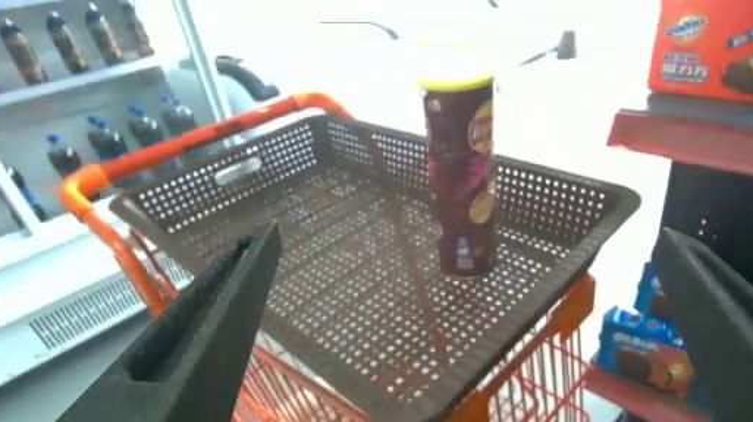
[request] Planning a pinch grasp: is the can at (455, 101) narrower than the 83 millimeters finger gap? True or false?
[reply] True.
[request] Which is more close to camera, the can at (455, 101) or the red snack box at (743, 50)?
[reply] The can is nearer the lens.
